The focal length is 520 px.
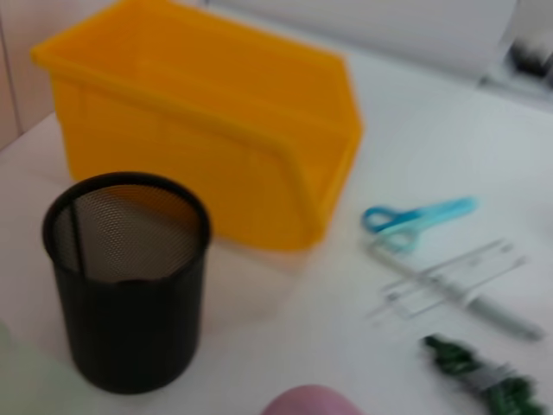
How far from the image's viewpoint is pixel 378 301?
0.39 meters

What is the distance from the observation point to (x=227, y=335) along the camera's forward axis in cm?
34.9

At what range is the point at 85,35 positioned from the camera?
0.39m

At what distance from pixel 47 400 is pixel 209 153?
173 mm

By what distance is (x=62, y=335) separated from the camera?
33.1 cm

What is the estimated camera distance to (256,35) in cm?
42.8

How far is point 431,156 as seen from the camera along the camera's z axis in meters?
0.55

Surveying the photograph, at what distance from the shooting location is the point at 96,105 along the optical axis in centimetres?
36.1

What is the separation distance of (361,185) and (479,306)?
15.5cm

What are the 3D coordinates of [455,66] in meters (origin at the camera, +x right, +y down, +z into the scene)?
(0.253, -0.197, 0.727)

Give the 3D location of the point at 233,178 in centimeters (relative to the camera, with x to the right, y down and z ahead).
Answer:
(-2.5, -2.1, 35.9)

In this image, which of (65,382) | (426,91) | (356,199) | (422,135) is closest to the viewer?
(65,382)

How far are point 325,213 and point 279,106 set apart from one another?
5.27 inches

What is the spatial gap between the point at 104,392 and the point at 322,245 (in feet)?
0.65

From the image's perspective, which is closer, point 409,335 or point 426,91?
point 409,335

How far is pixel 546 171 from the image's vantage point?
56.8cm

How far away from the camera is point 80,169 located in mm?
414

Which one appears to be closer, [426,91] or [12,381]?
[12,381]

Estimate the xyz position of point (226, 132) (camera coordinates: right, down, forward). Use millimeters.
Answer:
(-28, -49, 333)

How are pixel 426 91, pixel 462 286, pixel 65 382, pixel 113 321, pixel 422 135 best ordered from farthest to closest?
pixel 426 91 > pixel 422 135 > pixel 462 286 > pixel 65 382 > pixel 113 321

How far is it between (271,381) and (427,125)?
383 mm

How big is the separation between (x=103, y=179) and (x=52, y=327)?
4.30 inches

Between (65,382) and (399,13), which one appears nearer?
(65,382)
